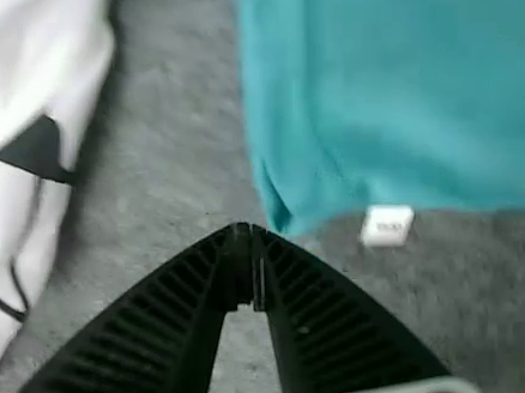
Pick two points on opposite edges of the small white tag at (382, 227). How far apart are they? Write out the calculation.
True size ≈ 1.7 cm
Opposite edges: (361, 227), (410, 227)
Apparent size = 410 − 361 = 49 px
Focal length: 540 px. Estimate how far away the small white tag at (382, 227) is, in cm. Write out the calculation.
Depth = focal length × true size / apparent size = 540 × 1.7 / 49 = 18.7 cm
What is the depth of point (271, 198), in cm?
17.0
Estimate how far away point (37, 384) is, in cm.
8.1
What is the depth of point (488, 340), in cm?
21.2
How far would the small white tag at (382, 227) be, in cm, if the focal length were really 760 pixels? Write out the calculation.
Depth = focal length × true size / apparent size = 760 × 1.7 / 49 = 26.4 cm
